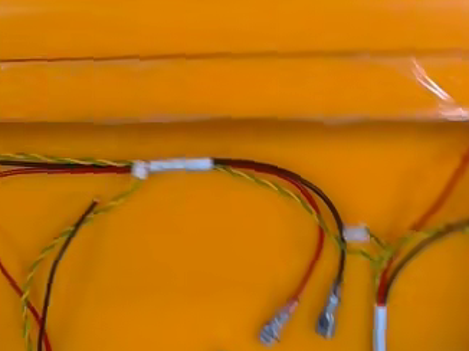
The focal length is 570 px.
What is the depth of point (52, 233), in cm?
22.6
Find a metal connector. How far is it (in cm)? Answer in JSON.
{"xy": [274, 327], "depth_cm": 22.4}
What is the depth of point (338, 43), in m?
0.138
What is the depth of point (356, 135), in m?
0.205
